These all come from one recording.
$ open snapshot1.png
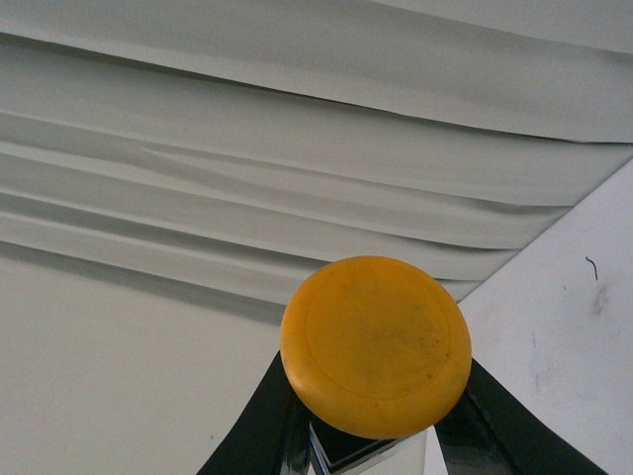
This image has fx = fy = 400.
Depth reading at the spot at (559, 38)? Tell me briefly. Roughly 263 millimetres from the viewpoint.
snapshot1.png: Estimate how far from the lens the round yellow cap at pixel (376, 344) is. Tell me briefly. 71 millimetres.
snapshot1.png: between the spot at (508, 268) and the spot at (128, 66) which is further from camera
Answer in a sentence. It's the spot at (508, 268).
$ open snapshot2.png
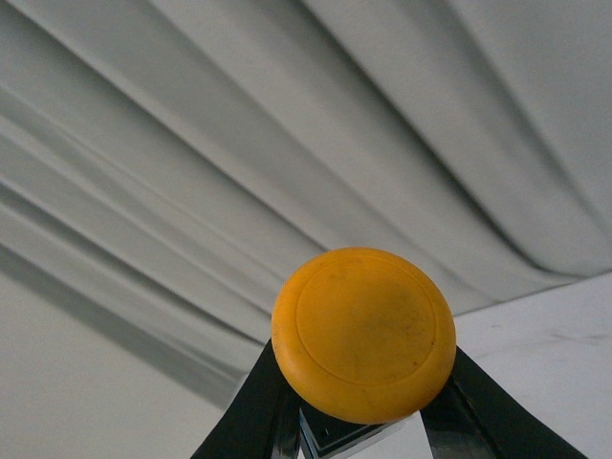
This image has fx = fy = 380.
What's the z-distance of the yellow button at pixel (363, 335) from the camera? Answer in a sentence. That's 70 millimetres.
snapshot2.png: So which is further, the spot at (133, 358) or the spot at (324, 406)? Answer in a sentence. The farther one is the spot at (133, 358).
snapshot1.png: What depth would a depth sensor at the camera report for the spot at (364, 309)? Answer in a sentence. I'd say 75 millimetres.
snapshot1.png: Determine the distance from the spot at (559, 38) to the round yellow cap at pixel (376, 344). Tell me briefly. Around 291 millimetres, point to point.
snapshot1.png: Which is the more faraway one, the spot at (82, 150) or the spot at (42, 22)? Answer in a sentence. That would be the spot at (82, 150).
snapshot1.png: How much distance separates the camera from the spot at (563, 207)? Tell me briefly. Estimated at 467 millimetres.
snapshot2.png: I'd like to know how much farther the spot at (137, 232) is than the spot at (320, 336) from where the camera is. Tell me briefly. Just about 475 millimetres.
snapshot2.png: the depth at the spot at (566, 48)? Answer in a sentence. I'd say 224 millimetres.
